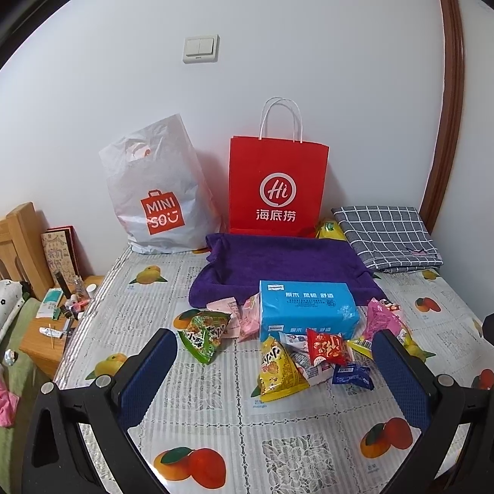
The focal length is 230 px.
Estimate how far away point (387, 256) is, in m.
0.559
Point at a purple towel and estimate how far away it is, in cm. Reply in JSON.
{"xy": [239, 259], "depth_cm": 53.3}
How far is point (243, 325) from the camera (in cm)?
33.8
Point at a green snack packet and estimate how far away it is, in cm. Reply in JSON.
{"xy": [206, 328], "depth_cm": 30.3}
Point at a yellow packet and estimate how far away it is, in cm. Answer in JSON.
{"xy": [279, 379], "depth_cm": 26.2}
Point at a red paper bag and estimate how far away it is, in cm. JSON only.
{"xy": [275, 177], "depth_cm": 50.3}
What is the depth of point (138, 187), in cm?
42.5
